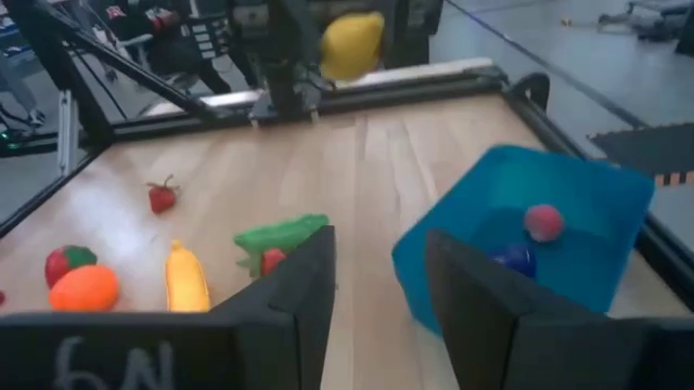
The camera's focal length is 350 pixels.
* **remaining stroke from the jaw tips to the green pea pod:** 21.5 cm
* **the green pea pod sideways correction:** 7.3 cm left
